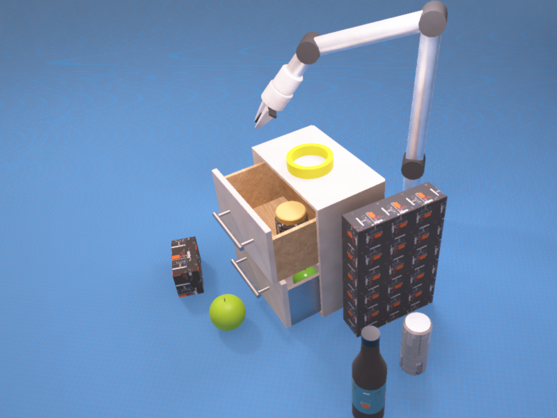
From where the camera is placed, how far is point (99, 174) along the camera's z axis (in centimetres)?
170.1

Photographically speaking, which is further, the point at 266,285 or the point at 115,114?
the point at 115,114

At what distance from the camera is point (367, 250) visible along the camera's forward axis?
0.97 meters

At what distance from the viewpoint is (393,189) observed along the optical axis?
150.5 centimetres

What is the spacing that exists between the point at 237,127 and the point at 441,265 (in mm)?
904

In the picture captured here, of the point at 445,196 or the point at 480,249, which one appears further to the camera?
the point at 480,249

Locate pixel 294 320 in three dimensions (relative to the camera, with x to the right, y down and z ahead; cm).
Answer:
(3.4, 24.0, 114.6)

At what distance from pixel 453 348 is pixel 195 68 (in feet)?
5.44

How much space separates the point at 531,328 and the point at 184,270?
758mm

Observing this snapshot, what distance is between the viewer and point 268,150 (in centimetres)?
115.6

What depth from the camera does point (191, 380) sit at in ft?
3.54

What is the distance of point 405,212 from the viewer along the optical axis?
0.97m

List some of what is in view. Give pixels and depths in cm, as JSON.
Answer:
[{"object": "bottle", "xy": [369, 377], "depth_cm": 88.0}, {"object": "box", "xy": [391, 256], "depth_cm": 101.8}, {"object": "can", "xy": [415, 343], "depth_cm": 97.4}]

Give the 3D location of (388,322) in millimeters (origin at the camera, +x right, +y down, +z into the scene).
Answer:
(237, 244, 1142)

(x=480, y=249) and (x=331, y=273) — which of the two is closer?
(x=331, y=273)

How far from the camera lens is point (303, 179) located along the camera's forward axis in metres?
1.06

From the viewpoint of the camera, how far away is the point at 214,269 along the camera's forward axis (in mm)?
1320

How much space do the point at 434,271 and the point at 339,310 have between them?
0.23 metres
